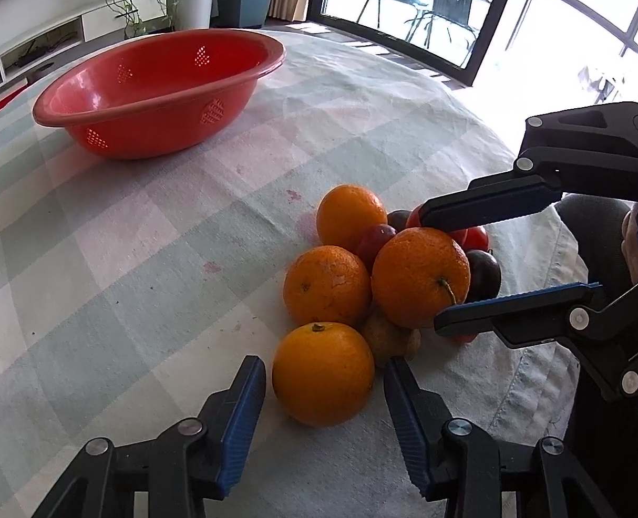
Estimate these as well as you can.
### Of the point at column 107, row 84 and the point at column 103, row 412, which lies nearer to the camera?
point at column 103, row 412

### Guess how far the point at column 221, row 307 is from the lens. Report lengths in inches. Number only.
6.1

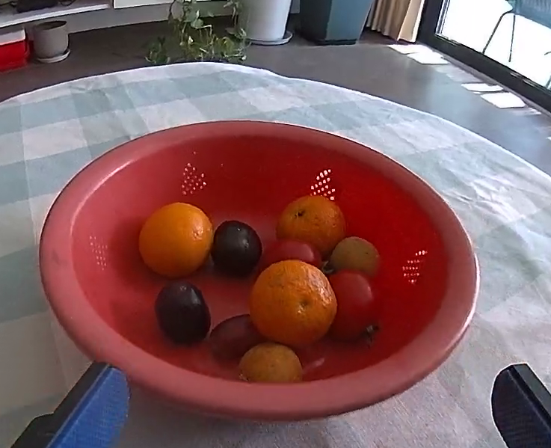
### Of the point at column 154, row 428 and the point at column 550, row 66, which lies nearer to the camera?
point at column 154, row 428

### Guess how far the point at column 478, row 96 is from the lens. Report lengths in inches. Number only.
75.7

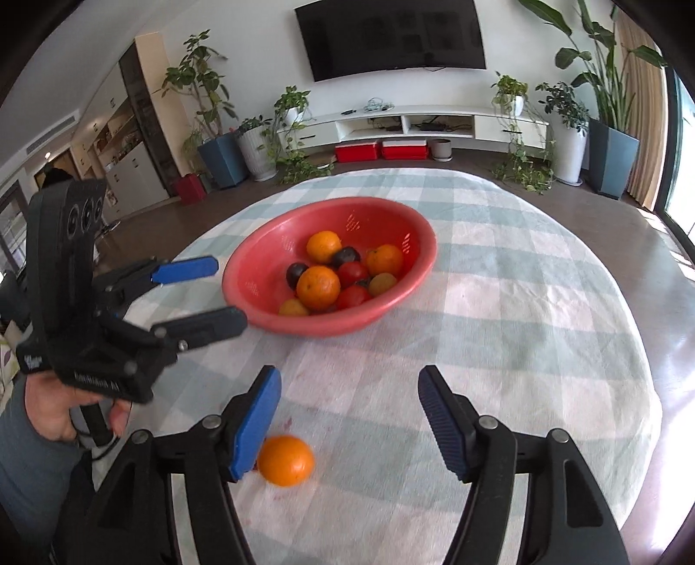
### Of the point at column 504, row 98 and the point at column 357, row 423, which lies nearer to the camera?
point at column 357, row 423

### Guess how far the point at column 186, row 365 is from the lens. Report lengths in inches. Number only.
9.4

